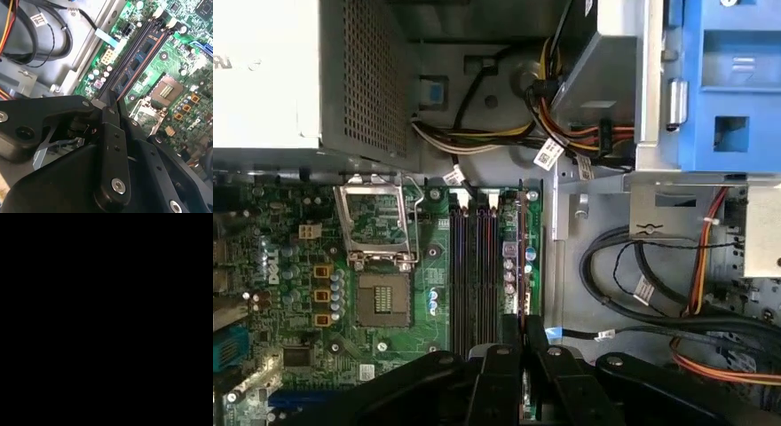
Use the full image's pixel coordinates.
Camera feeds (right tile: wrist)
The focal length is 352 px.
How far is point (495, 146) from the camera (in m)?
0.263
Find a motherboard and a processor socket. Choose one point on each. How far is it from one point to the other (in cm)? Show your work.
Motherboard: pixel (303, 267), depth: about 26.2 cm
Processor socket: pixel (384, 297), depth: about 26.3 cm
Difference in the image plane: about 6.5 cm
Depth difference = 26.3 - 26.2 = 0.1 cm
Distance = sqrt(difference in the image plane^2 + depth difference^2) = sqrt(6.5^2 + 0.1^2) = 6.5 cm
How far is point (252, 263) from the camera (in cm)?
26.2
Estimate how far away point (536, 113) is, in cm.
20.7
